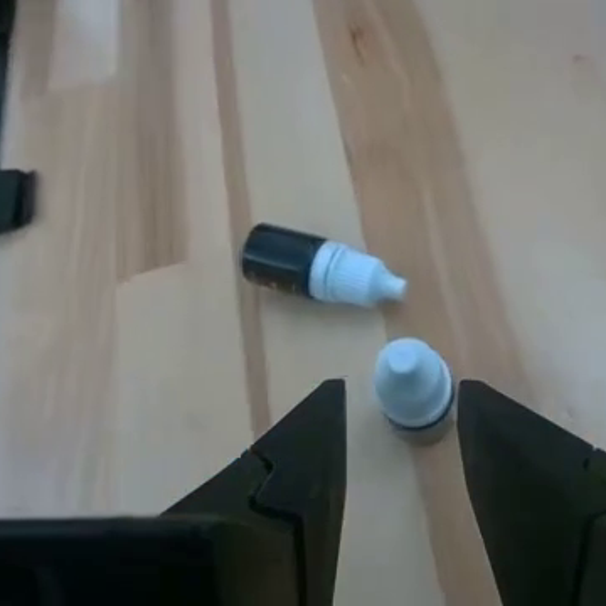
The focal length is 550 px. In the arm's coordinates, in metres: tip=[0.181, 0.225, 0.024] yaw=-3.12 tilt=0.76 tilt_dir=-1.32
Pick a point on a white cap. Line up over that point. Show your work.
White cap: at (413, 381)
Spot straight below the gripper: (405, 405)
Error right in the picture: about 0.003 m
Error up in the picture: about 0.004 m
Picture right, in the arm's axes = (cos(yaw), sin(yaw)) = (cos(-3.12), sin(-3.12)) = (-1.000, -0.022)
Picture up, in the arm's axes = (-sin(yaw), cos(yaw)) = (0.022, -1.000)
Move = error right * picture right + error up * picture up = 0.003 * (-1.000, -0.022) + 0.004 * (0.022, -1.000) = (-0.003, -0.004) m
Target = tip + move = (0.181, 0.225) + (-0.003, -0.004) = (0.178, 0.221) m
Length of the move = sqrt((-0.003)^2 + (-0.004)^2) = 0.005 m
Lined up to begin with (within 0.02 m)? 0.005 < 0.02, so yes
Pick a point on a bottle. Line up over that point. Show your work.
Bottle: at (298, 263)
Spot straight below the gripper: (405, 405)
Error right in the picture: about -0.031 m
Error up in the picture: about 0.047 m
Picture right, in the arm's axes = (cos(yaw), sin(yaw)) = (cos(-3.12), sin(-3.12)) = (-1.000, -0.022)
Picture up, in the arm's axes = (-sin(yaw), cos(yaw)) = (0.022, -1.000)
Move = error right * picture right + error up * picture up = -0.031 * (-1.000, -0.022) + 0.047 * (0.022, -1.000) = (0.032, -0.046) m
Target = tip + move = (0.181, 0.225) + (0.032, -0.046) = (0.213, 0.179) m
Length of the move = sqrt(0.032^2 + (-0.046)^2) = 0.056 m
Lined up to begin with (within 0.02 m)? 0.056 >= 0.02, so no
